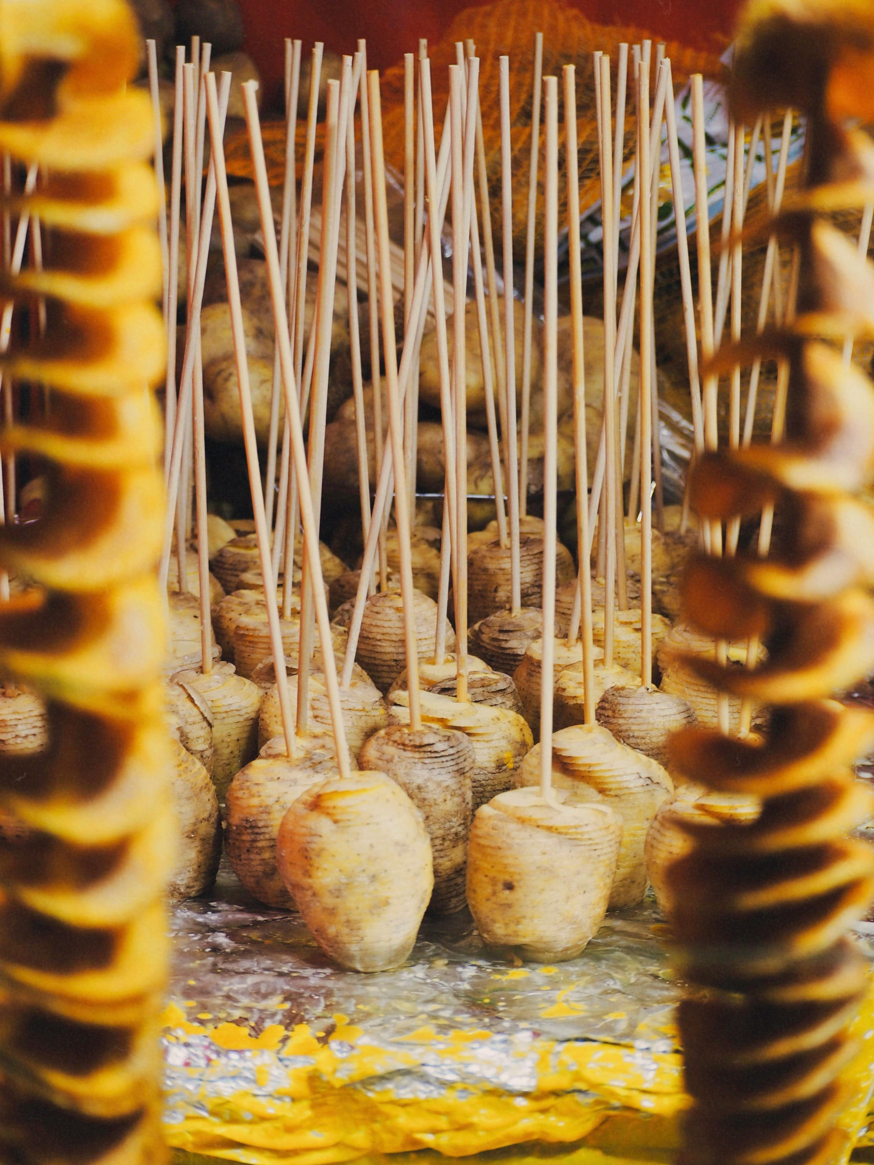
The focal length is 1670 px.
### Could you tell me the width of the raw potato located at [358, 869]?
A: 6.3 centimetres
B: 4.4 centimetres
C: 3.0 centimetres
A

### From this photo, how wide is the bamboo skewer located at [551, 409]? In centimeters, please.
0.5 centimetres

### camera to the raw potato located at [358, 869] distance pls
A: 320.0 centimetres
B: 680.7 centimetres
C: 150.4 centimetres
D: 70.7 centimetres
D

